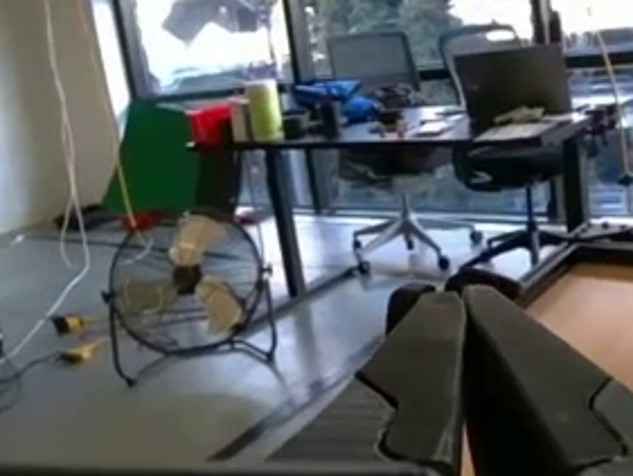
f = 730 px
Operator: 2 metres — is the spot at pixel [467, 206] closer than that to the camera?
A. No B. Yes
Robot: A. No
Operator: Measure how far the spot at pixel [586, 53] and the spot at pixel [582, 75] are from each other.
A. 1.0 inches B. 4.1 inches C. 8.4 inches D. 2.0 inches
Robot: B. 4.1 inches
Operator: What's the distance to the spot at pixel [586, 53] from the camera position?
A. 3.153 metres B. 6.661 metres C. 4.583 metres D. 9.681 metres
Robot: A. 3.153 metres
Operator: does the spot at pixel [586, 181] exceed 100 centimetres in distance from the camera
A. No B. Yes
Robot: B. Yes
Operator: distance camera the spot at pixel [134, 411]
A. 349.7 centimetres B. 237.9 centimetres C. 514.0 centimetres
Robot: B. 237.9 centimetres
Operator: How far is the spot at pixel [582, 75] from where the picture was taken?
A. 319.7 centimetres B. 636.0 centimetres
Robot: A. 319.7 centimetres
